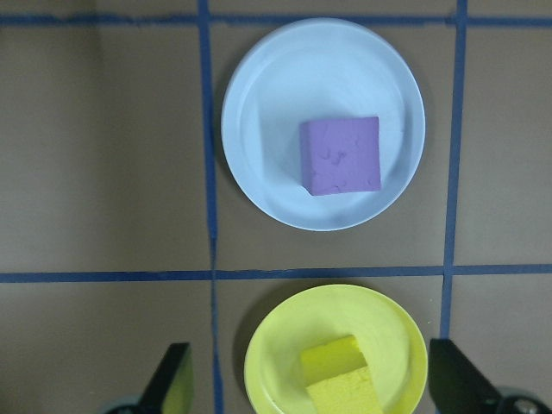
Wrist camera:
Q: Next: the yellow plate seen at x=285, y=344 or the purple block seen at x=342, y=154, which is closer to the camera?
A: The purple block.
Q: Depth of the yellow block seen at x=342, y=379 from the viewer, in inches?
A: ~14.5 inches.
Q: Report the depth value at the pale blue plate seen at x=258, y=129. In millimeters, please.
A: ~384 millimeters.
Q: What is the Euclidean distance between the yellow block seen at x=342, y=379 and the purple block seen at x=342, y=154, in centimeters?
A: ~20.6 centimeters.
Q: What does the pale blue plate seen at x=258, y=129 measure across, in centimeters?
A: ~19.6 centimeters.
